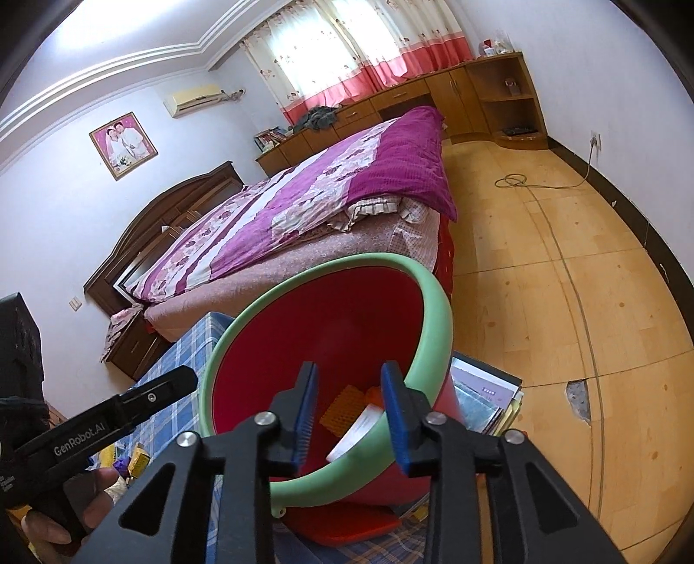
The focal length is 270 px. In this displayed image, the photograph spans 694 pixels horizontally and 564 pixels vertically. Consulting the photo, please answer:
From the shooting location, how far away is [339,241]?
2.057 ft

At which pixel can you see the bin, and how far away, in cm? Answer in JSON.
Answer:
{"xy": [438, 321], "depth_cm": 15.1}

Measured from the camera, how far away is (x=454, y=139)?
218.8cm

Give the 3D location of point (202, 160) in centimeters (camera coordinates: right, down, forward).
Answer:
(-162.5, -157.0, 234.0)

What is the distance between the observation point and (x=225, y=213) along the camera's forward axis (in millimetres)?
1984

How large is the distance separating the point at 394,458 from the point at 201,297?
3.594 feet

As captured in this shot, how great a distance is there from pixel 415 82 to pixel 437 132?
1.411m

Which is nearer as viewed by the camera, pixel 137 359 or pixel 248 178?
pixel 137 359

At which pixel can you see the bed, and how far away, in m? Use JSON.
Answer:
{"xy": [312, 208], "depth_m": 0.675}

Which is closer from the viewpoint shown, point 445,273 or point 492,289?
point 445,273

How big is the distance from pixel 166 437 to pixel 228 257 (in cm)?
78.8

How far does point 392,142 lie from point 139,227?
214.4 centimetres

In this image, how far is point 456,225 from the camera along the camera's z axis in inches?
48.85

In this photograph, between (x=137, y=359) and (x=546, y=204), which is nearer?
(x=546, y=204)

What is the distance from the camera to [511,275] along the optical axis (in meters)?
0.858

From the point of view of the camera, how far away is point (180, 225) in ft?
6.667

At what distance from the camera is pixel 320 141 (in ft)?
8.742

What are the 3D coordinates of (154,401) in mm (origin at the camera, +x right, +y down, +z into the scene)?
(-112, 58, 116)

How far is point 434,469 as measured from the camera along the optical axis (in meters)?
0.067
